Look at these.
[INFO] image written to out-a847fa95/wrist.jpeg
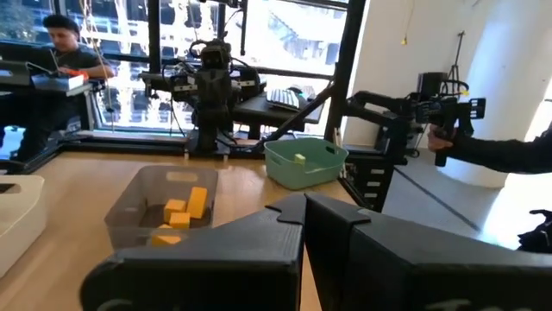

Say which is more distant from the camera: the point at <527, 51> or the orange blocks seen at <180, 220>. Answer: The point at <527, 51> is further.
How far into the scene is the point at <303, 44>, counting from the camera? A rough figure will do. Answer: Roughly 2.8 metres from the viewpoint.
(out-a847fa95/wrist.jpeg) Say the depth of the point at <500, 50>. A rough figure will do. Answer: That's 2.7 metres.
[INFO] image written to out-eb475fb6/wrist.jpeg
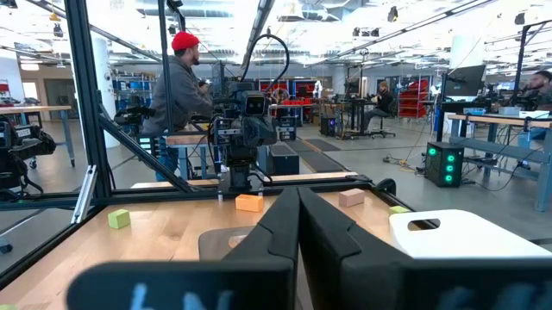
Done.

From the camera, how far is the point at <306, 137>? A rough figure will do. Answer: Close to 5.3 metres.
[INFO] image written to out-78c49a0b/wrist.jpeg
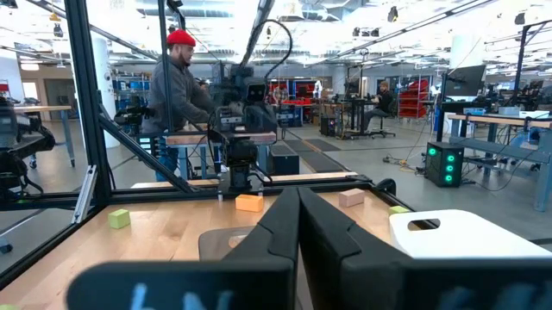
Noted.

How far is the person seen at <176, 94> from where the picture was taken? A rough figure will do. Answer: I'd say 2.0 metres.
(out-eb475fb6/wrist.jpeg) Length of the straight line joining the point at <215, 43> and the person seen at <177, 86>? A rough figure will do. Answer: It comes to 3.3 metres.
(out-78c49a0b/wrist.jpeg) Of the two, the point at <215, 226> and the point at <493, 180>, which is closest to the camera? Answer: The point at <215, 226> is closest.
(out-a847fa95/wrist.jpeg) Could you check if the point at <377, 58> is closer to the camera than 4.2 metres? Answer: yes
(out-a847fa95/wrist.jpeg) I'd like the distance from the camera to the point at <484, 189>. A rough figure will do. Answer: Its depth is about 2.8 metres.
